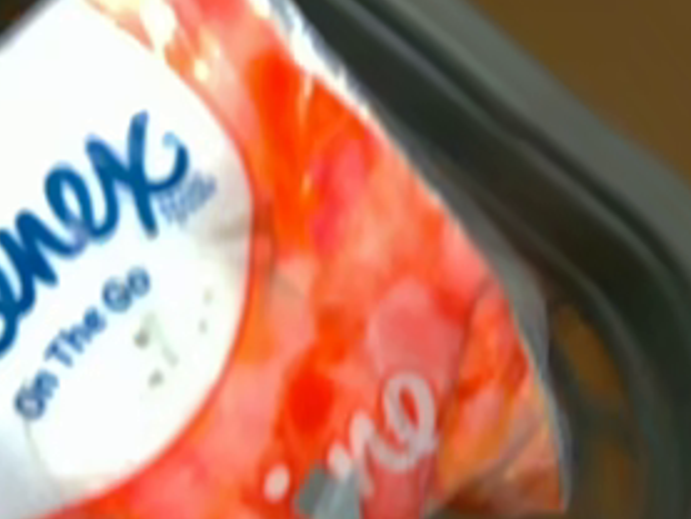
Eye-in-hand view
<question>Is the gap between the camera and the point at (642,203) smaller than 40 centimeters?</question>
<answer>Yes</answer>
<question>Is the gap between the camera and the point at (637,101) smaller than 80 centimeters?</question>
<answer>Yes</answer>
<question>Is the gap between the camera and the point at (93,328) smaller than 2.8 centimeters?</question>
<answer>No</answer>
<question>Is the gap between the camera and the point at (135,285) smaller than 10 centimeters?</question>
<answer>Yes</answer>
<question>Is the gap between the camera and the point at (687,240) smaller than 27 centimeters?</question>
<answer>Yes</answer>
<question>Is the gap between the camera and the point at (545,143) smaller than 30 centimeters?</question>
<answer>Yes</answer>
